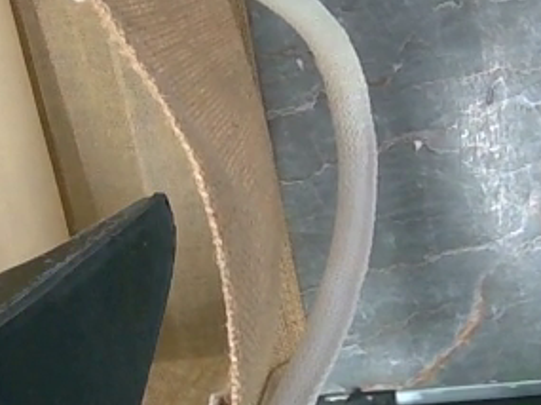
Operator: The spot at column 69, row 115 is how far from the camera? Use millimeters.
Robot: 437 mm.
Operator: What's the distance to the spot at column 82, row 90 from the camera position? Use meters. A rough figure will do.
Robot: 0.43 m.
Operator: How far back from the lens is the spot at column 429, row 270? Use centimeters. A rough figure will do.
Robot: 43 cm.
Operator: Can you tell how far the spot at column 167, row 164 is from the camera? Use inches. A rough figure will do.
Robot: 17 in.
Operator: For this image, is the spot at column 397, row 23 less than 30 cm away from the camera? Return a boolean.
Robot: False
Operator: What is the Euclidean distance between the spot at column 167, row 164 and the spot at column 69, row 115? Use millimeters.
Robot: 61 mm.
